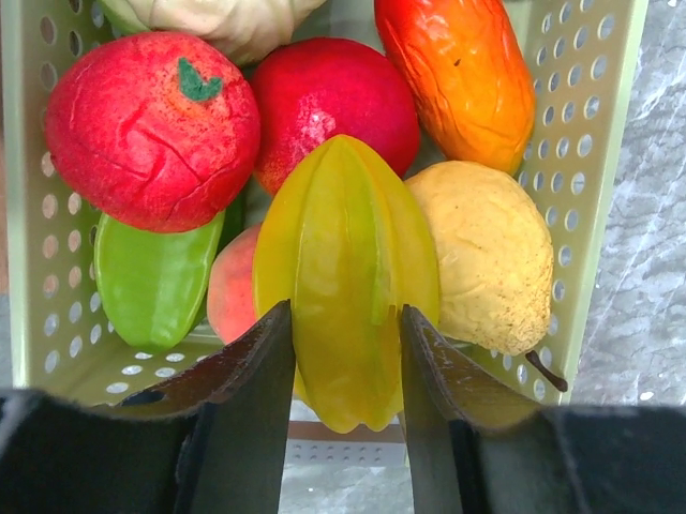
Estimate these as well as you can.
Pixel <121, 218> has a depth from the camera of 16.0cm.
